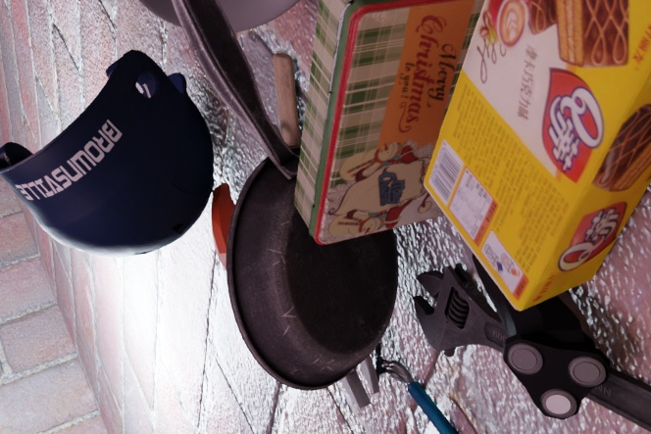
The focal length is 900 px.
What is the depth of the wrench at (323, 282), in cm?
83.2
